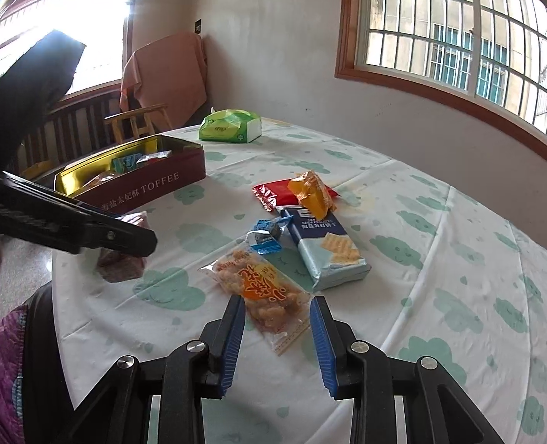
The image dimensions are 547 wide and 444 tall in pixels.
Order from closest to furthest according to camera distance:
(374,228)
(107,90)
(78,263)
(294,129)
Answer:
(78,263)
(374,228)
(294,129)
(107,90)

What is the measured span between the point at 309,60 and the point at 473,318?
159.4cm

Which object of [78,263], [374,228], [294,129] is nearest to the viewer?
[78,263]

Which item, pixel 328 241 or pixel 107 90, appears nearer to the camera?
pixel 328 241

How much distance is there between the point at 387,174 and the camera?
437 mm

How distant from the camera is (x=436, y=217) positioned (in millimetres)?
313

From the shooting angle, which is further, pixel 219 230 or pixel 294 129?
pixel 294 129

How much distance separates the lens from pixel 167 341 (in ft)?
0.47

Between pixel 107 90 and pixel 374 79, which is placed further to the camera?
pixel 107 90

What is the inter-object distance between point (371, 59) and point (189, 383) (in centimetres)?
167.3

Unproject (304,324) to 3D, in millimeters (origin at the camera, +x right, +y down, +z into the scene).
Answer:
(23, 74, 159)

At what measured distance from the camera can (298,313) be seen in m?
0.16

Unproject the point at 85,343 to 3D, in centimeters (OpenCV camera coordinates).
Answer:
(-15.0, 9.2, 12.4)

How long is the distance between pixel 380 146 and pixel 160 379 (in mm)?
1346

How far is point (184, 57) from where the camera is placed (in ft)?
6.02

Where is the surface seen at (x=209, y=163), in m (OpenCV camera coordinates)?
(-0.118, -0.108, 0.416)

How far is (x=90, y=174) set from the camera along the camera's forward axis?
343mm

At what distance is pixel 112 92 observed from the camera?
1.96 meters

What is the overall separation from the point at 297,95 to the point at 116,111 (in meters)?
2.13

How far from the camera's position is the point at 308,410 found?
10.9cm

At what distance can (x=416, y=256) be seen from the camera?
0.768ft

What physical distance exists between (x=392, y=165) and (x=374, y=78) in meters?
0.88

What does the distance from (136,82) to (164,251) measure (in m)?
2.28
